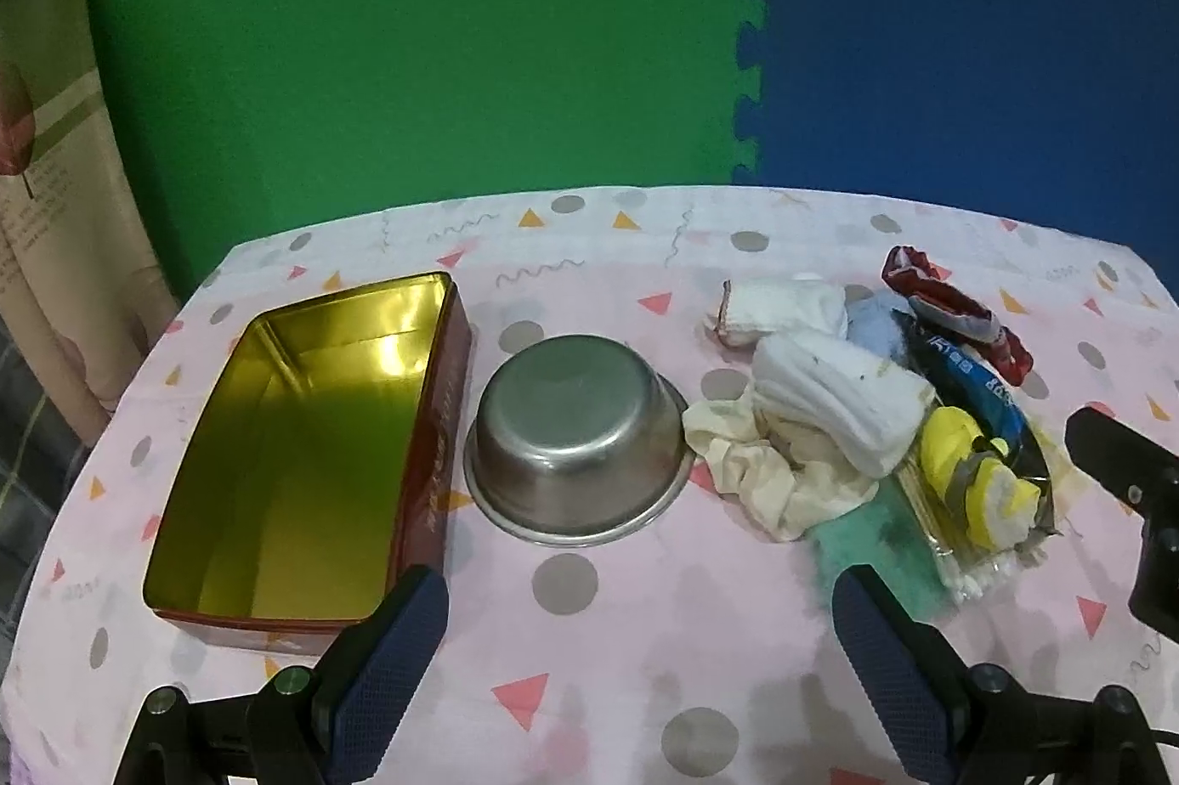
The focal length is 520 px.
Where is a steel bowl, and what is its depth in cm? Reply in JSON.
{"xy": [580, 440], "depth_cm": 24.0}
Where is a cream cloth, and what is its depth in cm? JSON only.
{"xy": [763, 465], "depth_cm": 24.2}
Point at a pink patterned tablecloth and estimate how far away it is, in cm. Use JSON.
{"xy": [627, 699], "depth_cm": 20.0}
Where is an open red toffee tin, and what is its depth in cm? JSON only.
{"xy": [304, 444], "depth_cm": 29.4}
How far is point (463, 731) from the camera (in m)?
0.191
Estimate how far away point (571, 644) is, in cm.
21.8
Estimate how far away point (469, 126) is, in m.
0.427
